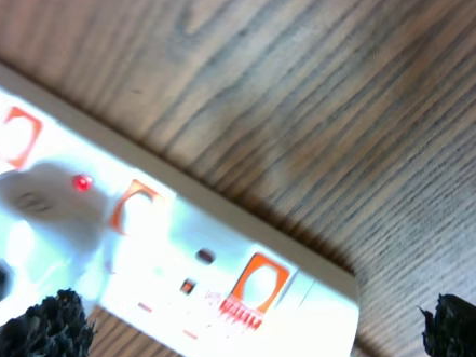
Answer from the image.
Input: For alignment with the small red light at pixel column 82, row 180, how should the TCP move sideways and vertically in the tool frame?
A. left 69mm and up 17mm B. right 69mm and up 17mm
Output: A
Input: What's the distance from my viewpoint to the small red light at pixel column 82, row 180?
A. 285mm B. 131mm
Output: B
